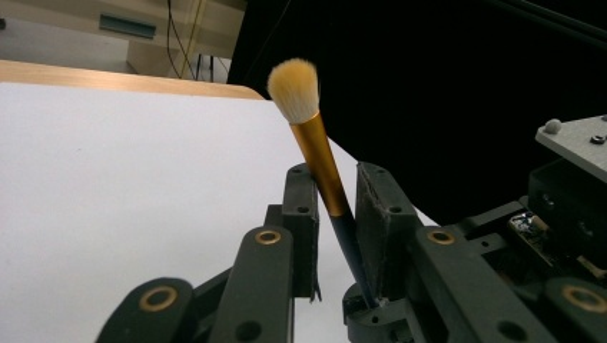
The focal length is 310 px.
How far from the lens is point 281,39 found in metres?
1.367

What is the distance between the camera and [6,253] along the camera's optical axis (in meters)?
0.177

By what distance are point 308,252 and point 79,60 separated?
6.600 feet

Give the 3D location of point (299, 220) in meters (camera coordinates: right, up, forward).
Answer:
(-0.001, -0.012, 0.077)

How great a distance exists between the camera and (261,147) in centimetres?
40.3

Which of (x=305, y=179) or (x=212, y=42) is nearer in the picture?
(x=305, y=179)

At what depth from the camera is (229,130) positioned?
1.332ft

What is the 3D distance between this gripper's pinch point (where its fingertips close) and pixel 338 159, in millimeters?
365

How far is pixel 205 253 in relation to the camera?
0.235 meters

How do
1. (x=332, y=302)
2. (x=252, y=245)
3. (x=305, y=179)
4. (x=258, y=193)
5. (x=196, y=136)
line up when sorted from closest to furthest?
1. (x=252, y=245)
2. (x=305, y=179)
3. (x=332, y=302)
4. (x=258, y=193)
5. (x=196, y=136)

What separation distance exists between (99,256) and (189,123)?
0.213 metres

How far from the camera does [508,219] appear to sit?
0.167m

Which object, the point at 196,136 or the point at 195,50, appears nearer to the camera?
the point at 196,136

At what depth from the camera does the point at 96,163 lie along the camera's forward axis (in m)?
0.263

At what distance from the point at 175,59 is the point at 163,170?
1.401m

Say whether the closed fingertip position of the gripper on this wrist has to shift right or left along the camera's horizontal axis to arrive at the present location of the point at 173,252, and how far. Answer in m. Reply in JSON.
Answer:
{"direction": "left", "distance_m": 0.104}

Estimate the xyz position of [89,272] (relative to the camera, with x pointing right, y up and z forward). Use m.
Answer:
(-0.131, -0.062, 0.188)

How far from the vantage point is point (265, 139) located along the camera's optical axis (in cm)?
42.8

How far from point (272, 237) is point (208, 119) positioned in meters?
0.367

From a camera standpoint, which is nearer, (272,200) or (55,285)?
(55,285)

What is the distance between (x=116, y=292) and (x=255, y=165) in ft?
0.669

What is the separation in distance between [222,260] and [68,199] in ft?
0.393

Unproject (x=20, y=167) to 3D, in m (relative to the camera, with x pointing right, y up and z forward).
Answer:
(-0.209, 0.003, 0.227)

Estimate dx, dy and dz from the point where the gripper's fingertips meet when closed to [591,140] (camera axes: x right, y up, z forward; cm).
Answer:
(10.6, 2.0, 1.0)

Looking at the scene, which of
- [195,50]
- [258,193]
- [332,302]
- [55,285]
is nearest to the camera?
[55,285]

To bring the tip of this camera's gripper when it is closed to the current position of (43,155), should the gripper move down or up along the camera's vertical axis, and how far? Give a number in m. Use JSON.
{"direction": "up", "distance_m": 0.021}

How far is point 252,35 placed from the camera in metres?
1.351
